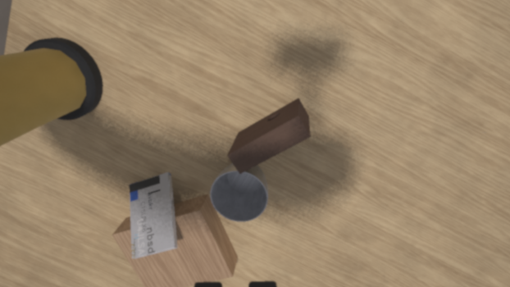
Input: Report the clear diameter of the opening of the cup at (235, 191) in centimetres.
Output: 6.2
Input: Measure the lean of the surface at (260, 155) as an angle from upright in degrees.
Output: 90
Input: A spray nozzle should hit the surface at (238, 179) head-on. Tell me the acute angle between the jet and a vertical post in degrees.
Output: 0
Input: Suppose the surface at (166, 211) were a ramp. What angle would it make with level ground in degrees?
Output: 45
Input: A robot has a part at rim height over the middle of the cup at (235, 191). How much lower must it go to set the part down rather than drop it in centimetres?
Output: 5.1
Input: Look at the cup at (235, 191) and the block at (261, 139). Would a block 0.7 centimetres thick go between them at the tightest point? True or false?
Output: False.
